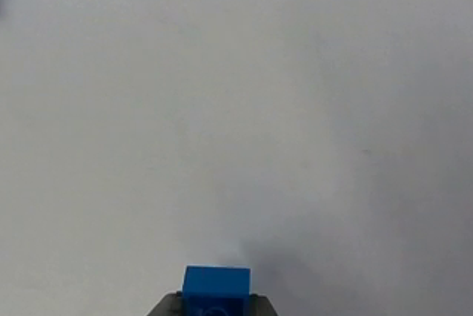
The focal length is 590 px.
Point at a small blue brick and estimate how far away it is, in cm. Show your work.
Location: (217, 291)
Opposite edges: (184, 301), (247, 304)
Apparent size = √((247 - 184)² + (304 - 301)²) = 63 px
Real size ≈ 1.5 cm
Depth = focal length × real size / apparent size = 590 × 1.5 / 63 = 14.0 cm
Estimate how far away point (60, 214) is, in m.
0.166
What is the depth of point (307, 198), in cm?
14.7
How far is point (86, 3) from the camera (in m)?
0.134
